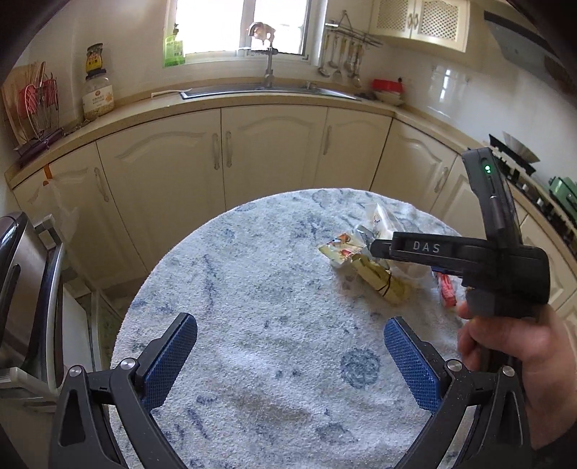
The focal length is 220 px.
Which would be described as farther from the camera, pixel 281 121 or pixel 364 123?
pixel 364 123

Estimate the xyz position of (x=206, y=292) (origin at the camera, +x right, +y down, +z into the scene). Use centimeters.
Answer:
(-9.8, 4.6, 25.7)

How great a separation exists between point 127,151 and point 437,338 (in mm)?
933

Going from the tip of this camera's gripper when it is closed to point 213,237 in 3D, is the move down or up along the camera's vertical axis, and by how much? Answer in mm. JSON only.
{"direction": "up", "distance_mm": 58}

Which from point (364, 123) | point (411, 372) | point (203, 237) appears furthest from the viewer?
point (364, 123)

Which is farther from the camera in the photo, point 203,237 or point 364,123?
point 364,123

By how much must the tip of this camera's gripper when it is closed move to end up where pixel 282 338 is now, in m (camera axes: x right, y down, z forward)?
(-0.007, 0.055, 0.101)

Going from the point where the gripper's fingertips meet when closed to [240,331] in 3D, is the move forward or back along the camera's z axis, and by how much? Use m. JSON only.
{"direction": "forward", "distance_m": 0.101}

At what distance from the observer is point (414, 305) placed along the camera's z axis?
0.891 ft

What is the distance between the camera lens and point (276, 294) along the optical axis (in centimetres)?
26.8

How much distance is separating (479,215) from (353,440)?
3.544 feet

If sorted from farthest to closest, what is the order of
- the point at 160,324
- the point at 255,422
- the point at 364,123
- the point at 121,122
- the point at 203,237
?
the point at 364,123, the point at 121,122, the point at 203,237, the point at 160,324, the point at 255,422

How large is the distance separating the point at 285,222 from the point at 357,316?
0.597 ft

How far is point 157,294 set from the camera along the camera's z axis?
24.2cm

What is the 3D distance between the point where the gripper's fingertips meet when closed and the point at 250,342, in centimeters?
11.7

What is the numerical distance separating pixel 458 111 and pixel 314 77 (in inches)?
40.25

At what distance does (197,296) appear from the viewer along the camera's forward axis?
0.251 metres

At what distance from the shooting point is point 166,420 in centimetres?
14.9

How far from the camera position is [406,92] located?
1.272 meters

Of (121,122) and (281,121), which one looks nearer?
(121,122)

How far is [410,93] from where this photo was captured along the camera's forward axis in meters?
1.250

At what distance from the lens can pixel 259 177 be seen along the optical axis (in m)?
0.958

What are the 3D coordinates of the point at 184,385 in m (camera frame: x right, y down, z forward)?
(-0.102, 0.129, 0.180)

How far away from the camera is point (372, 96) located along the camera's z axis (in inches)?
52.62

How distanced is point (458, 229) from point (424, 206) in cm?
22.9

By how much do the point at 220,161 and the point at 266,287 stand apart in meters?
0.708

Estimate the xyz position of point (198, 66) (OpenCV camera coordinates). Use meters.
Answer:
(-0.477, -0.990, 0.835)
